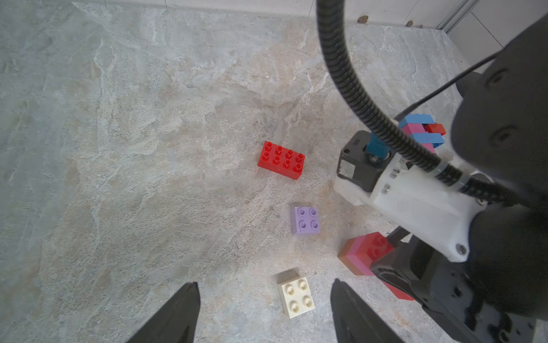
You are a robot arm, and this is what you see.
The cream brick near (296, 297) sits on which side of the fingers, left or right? right
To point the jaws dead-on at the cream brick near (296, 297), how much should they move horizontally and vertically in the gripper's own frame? right 1.3 inches, then down 4.4 inches
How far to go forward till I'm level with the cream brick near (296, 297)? 2.7 inches
